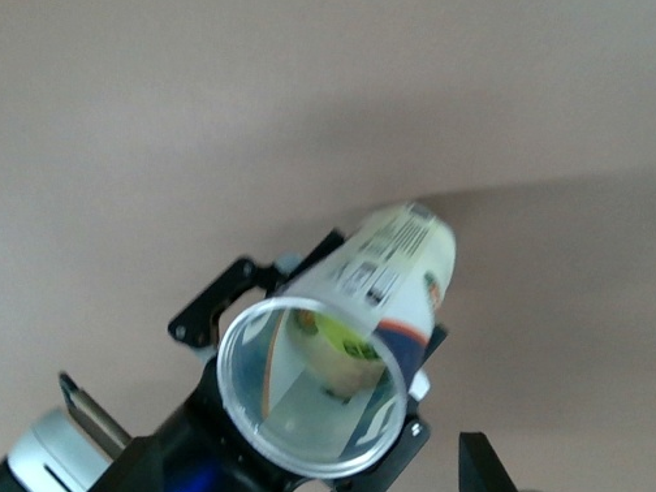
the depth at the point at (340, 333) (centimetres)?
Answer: 23.0 cm
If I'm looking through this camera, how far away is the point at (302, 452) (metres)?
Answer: 0.202 m
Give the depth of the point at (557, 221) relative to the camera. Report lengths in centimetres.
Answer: 33.4 cm
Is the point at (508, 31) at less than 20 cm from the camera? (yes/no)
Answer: No
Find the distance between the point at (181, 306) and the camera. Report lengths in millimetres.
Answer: 477 mm
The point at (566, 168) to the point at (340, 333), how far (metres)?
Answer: 0.195 m
